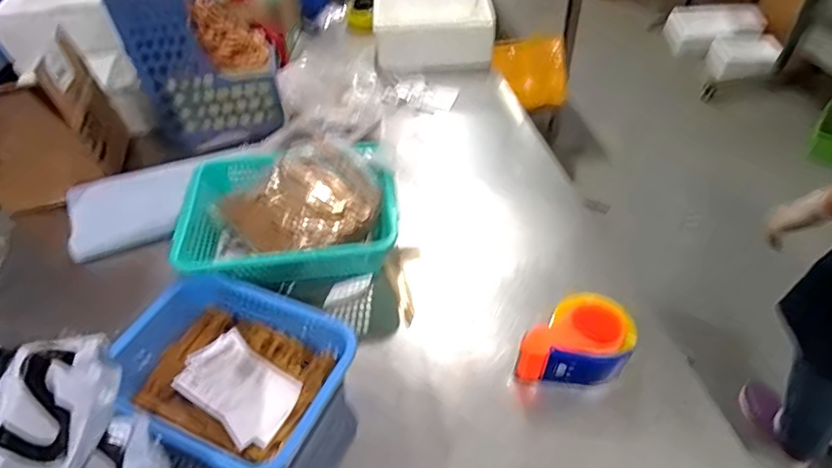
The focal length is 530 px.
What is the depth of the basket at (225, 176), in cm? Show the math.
Opposite edges: (180, 210), (398, 235)
Actual size ≈ 38.4 cm
Size in pixels = √((398 - 180)² + (235 - 210)²) = 219 px
Depth = focal length · actual size / size in pixels = 530 · 38.4 / 219 = 92.9 cm
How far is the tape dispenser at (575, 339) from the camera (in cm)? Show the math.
Opposite edges: (521, 339), (637, 339)
Actual size ≈ 16.7 cm
Size in pixels = 637 - 521 = 116 px
Depth = focal length · actual size / size in pixels = 530 · 16.7 / 116 = 76.3 cm
